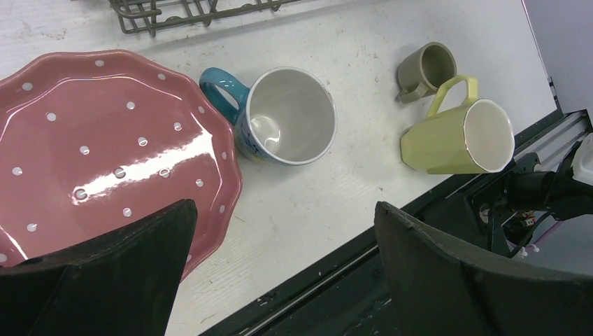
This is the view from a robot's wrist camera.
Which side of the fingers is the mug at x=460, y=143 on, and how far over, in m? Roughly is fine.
Right: 0.18 m.
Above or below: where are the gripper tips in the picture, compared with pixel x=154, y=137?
Below.
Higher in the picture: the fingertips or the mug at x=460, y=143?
The mug at x=460, y=143.
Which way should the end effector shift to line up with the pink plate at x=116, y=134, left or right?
Left.
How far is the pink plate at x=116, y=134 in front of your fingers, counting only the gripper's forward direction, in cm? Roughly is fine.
9 cm.
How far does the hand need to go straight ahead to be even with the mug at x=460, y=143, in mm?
150 mm.
